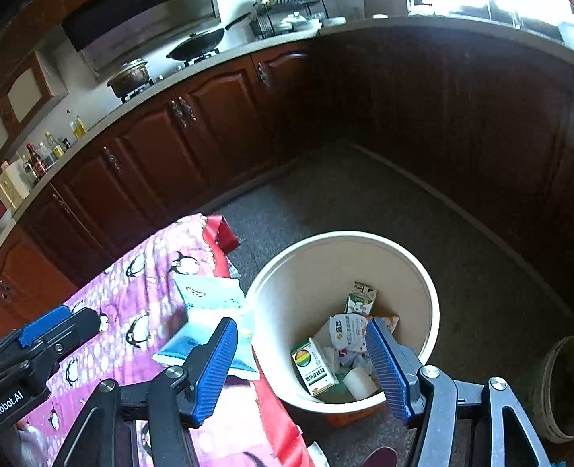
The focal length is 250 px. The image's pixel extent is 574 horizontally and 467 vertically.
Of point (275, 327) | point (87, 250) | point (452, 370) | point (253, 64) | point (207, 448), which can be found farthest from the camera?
point (87, 250)

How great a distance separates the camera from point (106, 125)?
875 millimetres

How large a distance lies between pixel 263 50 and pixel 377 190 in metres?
0.919

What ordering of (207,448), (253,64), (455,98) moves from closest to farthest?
(207,448) < (455,98) < (253,64)

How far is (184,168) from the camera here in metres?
1.203

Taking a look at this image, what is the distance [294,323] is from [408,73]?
959mm

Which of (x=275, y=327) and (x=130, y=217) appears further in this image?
(x=130, y=217)

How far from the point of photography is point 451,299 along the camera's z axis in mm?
670

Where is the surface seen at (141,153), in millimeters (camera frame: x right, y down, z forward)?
(-728, -420, 1050)

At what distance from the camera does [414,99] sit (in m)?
0.792

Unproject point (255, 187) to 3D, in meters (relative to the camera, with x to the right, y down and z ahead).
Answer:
(-0.185, -0.275, 1.444)

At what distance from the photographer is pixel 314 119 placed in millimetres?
1335

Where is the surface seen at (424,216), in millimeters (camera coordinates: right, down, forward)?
(582, -86, 948)

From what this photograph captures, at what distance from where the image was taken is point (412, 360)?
7.1 cm

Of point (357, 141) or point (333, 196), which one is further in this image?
point (357, 141)

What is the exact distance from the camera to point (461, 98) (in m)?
0.583

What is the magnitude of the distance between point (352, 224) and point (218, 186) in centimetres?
76.7

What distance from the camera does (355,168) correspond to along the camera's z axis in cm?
132.1

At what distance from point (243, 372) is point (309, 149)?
4.644ft

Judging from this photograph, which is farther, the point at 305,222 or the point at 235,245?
the point at 305,222

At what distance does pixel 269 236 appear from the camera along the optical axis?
1146mm

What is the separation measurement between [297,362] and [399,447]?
410 millimetres

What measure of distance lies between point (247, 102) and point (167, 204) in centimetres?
69.0
